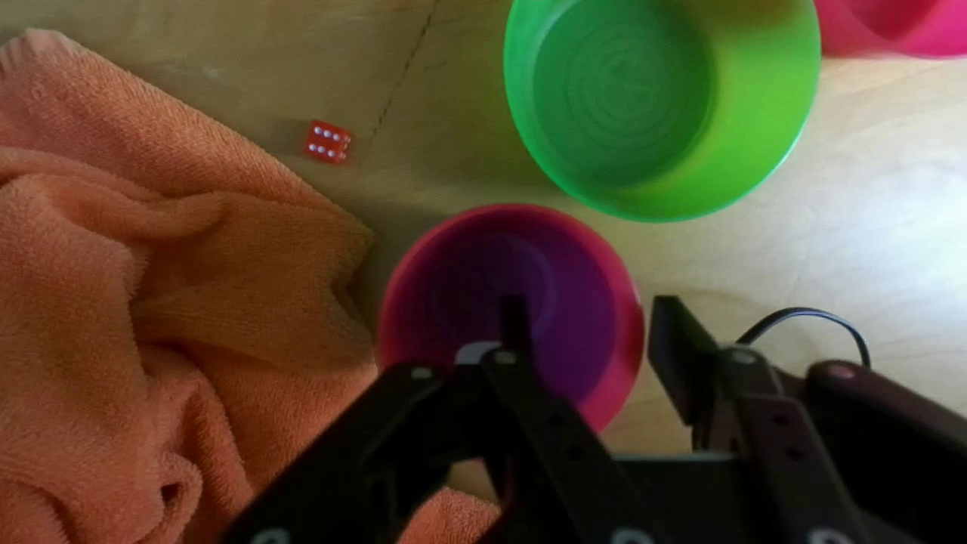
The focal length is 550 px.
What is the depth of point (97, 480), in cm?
16.8
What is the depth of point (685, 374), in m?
0.139
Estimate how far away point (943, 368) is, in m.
0.279
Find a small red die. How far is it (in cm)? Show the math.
Location: (327, 142)
Edges: (308, 136), (347, 148)
Span in the image = √((347 - 308)² + (148 - 136)²) = 41 px
Physical span ≈ 1.6 cm
Distance from the camera = focal length × physical span / span in the image = 550 × 1.6 / 41 = 21.5 cm
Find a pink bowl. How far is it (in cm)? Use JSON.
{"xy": [511, 248], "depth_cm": 19.0}
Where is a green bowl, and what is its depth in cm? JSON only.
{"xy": [662, 85], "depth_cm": 25.0}
